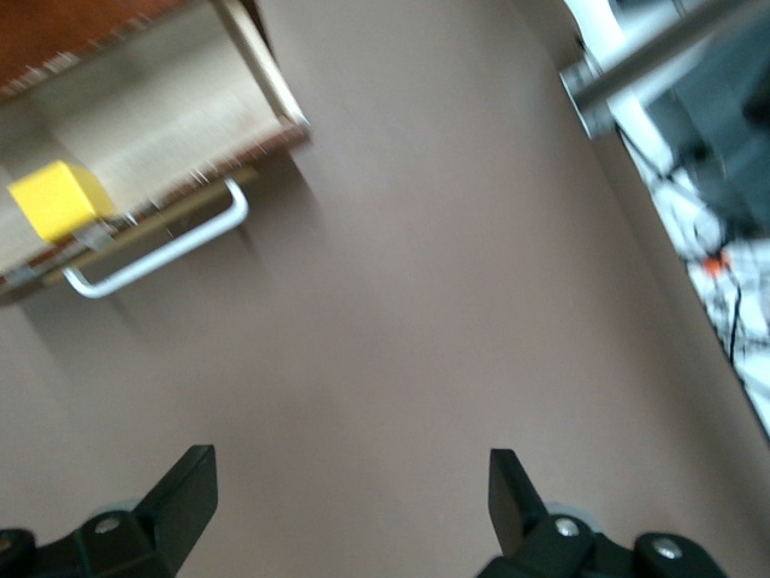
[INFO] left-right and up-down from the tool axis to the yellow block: left by 9.9 inches and up by 4.3 inches
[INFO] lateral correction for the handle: left
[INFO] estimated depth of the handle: 16.5 inches
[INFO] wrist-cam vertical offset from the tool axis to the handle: up by 3.7 inches
